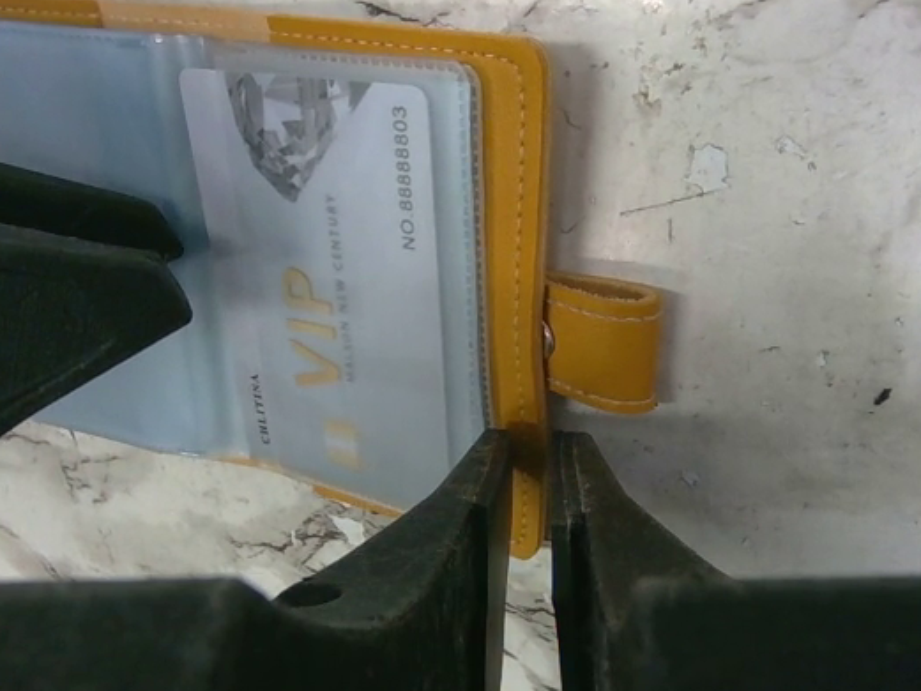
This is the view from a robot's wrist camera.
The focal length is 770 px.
Operator: The card holder near (98, 68) is the destination. Which way should the silvery-white credit card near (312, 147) be pushed: left or right?
Options: left | right
Robot: left
Operator: do the fingertips overshoot the silvery-white credit card when the gripper goes 19 mm forward?
Options: Yes | No
Robot: No
Operator: If the camera-carrying gripper advances 80 mm, do the fingertips stop short of the point even with the card holder near (98, 68)?
Options: No | Yes
Robot: No
